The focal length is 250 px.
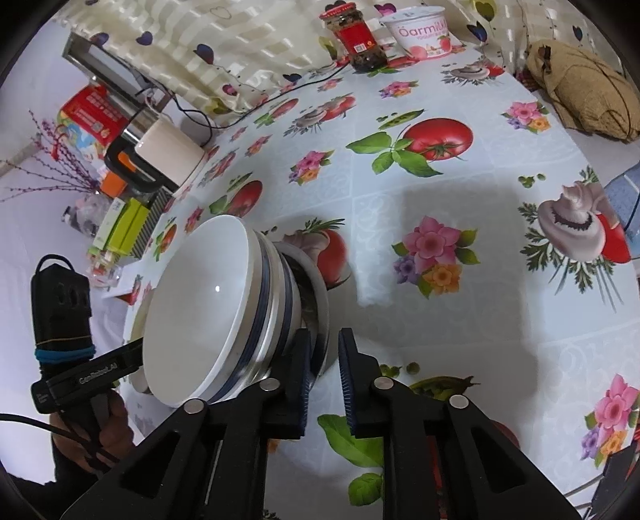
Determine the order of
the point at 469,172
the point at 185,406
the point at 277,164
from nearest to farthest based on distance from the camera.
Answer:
the point at 185,406 < the point at 469,172 < the point at 277,164

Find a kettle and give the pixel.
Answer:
[168, 154]

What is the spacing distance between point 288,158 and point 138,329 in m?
0.337

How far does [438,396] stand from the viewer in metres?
0.111

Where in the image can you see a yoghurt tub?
(423, 28)

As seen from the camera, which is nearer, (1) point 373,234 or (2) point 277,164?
(1) point 373,234

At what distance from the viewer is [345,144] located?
24.3 cm

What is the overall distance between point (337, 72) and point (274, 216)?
37.5 cm

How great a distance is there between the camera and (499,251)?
0.398 ft

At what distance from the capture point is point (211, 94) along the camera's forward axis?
47.1cm

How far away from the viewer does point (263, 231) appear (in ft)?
0.823

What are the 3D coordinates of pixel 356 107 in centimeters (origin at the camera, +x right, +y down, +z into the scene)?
(4.9, -21.8, 27.1)

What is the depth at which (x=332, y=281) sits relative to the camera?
180 millimetres

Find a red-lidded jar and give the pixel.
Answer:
(357, 38)

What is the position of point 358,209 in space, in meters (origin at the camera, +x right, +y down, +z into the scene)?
(0.032, -0.051, 0.195)

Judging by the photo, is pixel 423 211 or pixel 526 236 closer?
pixel 526 236

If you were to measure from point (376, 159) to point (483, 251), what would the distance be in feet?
0.432

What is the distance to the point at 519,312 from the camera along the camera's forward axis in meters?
0.103

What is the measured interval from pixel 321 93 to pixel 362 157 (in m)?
0.247

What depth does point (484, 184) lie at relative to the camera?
14.1 centimetres
